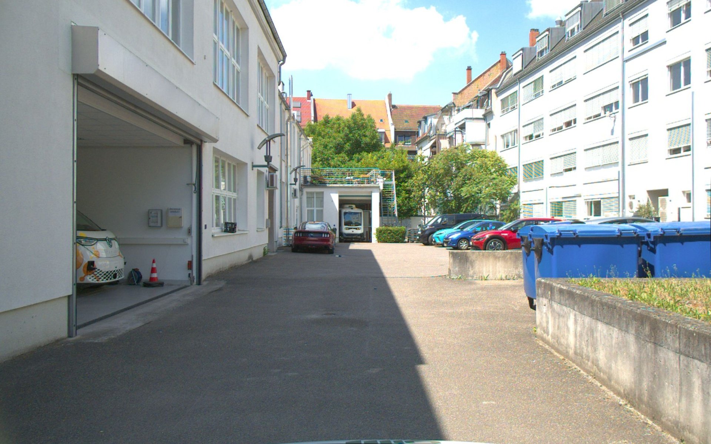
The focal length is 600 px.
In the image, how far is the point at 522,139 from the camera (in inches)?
1944

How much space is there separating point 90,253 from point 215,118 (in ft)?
16.9

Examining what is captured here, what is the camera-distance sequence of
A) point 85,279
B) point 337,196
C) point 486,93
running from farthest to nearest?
point 486,93 → point 337,196 → point 85,279

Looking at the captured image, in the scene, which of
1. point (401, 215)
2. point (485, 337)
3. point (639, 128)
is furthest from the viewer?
point (401, 215)

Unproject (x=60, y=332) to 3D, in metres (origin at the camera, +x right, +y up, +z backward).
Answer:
(-3.68, -1.33, -7.31)

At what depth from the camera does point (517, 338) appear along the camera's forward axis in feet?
23.5

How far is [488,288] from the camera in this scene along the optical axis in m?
12.5

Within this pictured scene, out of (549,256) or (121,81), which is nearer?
(549,256)

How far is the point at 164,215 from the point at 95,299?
308 cm

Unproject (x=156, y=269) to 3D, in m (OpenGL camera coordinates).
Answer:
(-4.65, -1.10, -13.55)

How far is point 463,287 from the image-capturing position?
41.9 ft

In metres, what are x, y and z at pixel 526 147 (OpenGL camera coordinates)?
(13.31, 5.49, -48.31)

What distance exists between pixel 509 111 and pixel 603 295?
48629 mm

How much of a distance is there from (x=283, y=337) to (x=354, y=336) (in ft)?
2.98

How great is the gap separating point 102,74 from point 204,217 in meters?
6.77

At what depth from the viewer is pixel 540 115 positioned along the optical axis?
45725 millimetres

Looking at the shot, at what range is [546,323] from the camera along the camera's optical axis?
22.8ft

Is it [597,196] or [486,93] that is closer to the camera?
[597,196]

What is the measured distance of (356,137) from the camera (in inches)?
2889

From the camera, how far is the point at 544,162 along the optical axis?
148 ft

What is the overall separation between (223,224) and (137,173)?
12.8 ft

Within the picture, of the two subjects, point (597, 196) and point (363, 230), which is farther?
point (363, 230)

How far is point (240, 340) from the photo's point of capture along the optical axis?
749 centimetres
